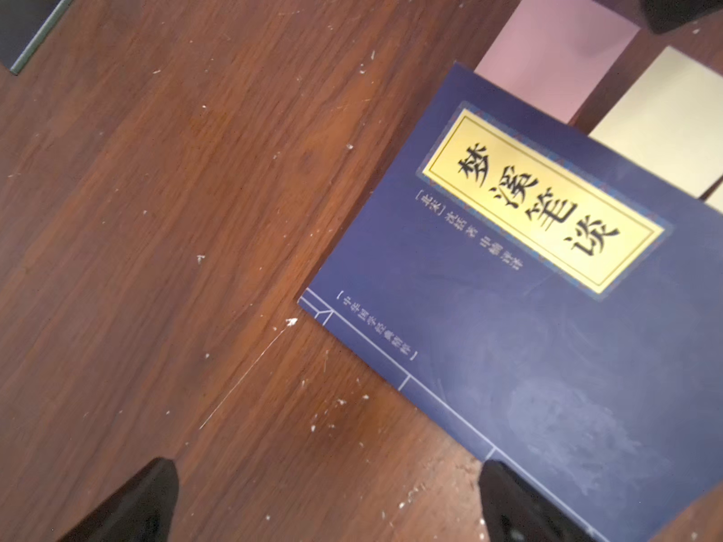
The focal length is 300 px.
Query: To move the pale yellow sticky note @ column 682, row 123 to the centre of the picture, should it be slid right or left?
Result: left
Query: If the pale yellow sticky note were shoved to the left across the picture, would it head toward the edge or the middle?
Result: the middle
